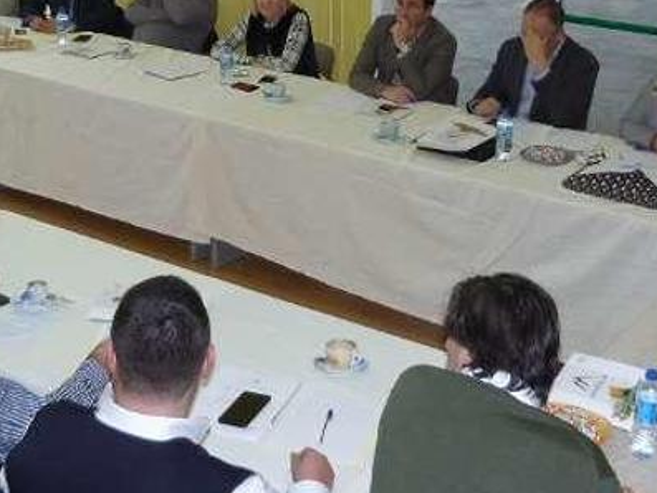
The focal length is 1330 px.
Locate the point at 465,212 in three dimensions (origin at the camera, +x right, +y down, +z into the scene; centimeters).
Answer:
(47, -12, 457)

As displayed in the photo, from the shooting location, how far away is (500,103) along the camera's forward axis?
18.0 ft

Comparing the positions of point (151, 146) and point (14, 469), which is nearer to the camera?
point (14, 469)

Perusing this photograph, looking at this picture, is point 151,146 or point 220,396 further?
point 151,146

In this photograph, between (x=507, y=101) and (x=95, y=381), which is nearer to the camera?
(x=95, y=381)

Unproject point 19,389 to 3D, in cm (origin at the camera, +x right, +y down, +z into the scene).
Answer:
(-61, 28, 261)

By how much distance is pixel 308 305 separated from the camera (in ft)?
17.3

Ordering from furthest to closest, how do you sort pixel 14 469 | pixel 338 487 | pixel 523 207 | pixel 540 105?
pixel 540 105
pixel 523 207
pixel 338 487
pixel 14 469

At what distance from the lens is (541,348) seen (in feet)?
7.46

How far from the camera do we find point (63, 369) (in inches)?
121

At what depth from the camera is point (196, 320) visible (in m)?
2.25

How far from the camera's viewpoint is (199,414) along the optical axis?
9.35 feet

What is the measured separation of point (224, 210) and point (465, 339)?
124 inches

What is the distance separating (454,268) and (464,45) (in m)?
2.73

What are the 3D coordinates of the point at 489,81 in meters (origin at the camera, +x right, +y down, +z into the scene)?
(0.67, -0.69, 5.56)

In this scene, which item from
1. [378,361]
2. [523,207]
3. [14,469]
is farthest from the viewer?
[523,207]

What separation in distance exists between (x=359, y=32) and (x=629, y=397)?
4.56 m

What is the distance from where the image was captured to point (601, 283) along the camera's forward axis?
4.31m

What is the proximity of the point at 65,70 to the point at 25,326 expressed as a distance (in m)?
2.77

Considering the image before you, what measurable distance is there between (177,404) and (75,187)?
381cm

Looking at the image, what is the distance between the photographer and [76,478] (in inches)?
80.9

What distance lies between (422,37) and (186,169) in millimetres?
1195

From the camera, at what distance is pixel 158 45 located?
6768 millimetres
